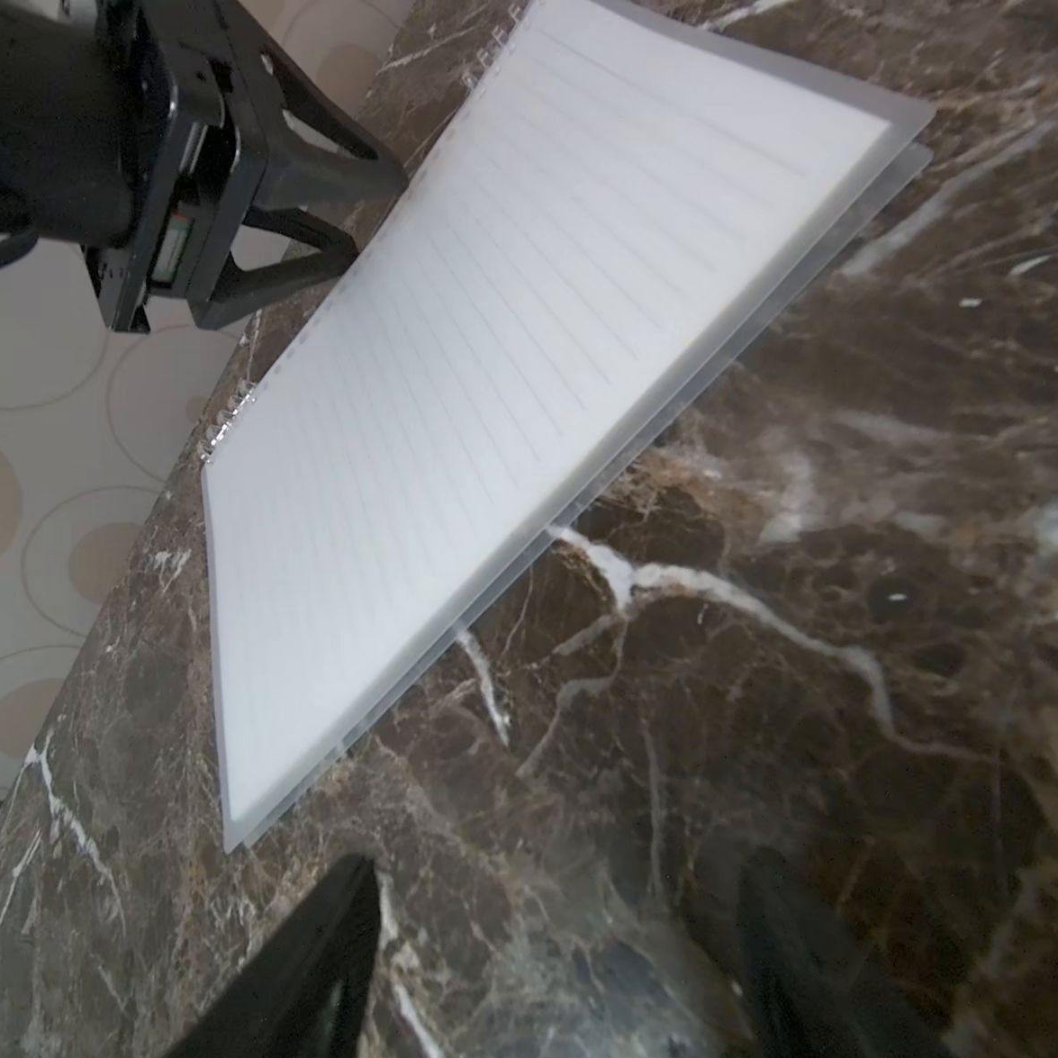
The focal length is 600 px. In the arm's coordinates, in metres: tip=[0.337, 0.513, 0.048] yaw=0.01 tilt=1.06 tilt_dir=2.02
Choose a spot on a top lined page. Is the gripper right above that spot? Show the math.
Top lined page: at (635, 174)
Where the gripper would land: (650, 876)
Offset right in the image ≈ 0.010 m (measured in the arm's xy plane; from this camera angle, the point appears left of the landing spot)
Offset up in the image ≈ 0.175 m
Image right, in the arm's axes = (cos(yaw), sin(yaw)) = (cos(0.01), sin(0.01)) = (1.000, 0.010)
Image up, in the arm's axes = (-sin(yaw), cos(yaw)) = (-0.010, 1.000)
Move = offset right × image right + offset up × image up = 0.010 × (1.000, 0.010) + 0.175 × (-0.010, 1.000) = (0.008, 0.175) m
New position = tip + move = (0.337, 0.513) + (0.008, 0.175) = (0.345, 0.688) m
Distance to move = √(0.008² + 0.175²) = 0.175 m
Lined up (within 0.02 m)? 0.175 ≥ 0.02, so no
